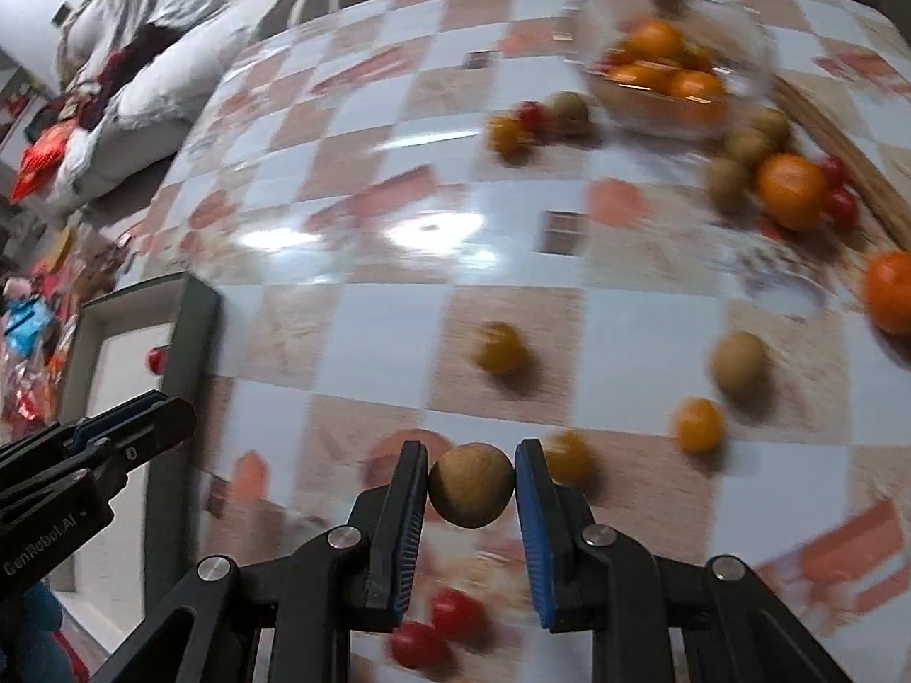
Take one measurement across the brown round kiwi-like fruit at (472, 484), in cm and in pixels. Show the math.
Actual span ≈ 2.5 cm
Endpoints: (472, 442), (472, 529)
Apparent span = 529 − 442 = 87 px
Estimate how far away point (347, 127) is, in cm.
29.4
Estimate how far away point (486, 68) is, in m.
0.27
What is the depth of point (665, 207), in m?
0.20
